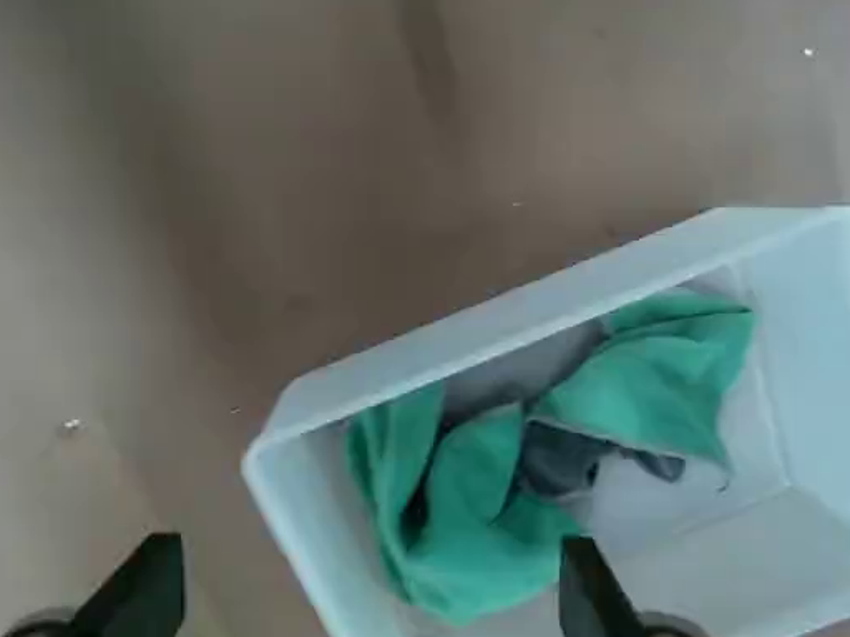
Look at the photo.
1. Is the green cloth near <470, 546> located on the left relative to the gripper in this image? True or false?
False
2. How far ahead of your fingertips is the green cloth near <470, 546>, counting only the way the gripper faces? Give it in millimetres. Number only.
212
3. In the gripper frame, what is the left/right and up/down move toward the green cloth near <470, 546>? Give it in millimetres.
41 to the right, 101 down
